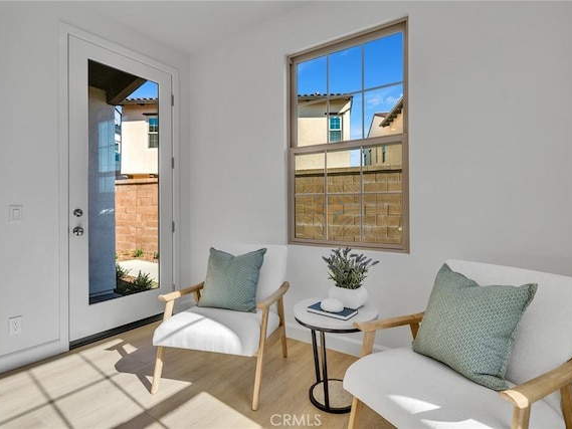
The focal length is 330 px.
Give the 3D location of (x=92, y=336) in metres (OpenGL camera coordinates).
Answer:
(-1.59, -1.00, -2.79)

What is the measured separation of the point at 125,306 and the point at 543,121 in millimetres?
3370

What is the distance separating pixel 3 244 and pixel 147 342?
123 centimetres

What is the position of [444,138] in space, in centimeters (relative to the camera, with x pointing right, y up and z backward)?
(101, 48, -209)

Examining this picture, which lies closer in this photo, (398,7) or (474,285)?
(474,285)

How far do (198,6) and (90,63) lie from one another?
100cm

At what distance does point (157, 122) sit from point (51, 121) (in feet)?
3.02

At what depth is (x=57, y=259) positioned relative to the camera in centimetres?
255

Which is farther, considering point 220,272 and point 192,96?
point 192,96

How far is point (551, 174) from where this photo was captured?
5.80 ft

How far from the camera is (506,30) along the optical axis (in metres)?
1.89

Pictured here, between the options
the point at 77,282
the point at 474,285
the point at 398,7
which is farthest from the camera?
the point at 77,282

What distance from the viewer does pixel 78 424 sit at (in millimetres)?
1726

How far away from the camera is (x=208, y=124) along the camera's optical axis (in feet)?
11.0

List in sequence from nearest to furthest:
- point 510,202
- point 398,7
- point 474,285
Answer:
point 474,285 < point 510,202 < point 398,7

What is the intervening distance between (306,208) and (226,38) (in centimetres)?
181

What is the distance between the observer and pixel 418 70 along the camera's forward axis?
219 cm

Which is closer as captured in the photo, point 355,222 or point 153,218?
point 355,222

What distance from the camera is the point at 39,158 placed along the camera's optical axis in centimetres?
246

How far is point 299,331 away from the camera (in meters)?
2.78

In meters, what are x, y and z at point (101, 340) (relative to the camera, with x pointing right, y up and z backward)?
(-1.52, -1.03, -2.79)

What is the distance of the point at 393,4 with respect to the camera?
7.46ft

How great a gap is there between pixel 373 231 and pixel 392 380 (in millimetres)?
1341
